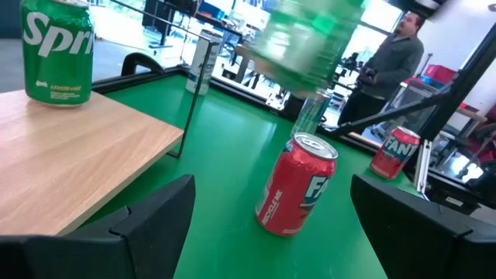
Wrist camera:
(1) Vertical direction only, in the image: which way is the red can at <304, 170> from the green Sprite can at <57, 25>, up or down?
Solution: Down
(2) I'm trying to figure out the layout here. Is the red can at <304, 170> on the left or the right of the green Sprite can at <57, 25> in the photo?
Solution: Right
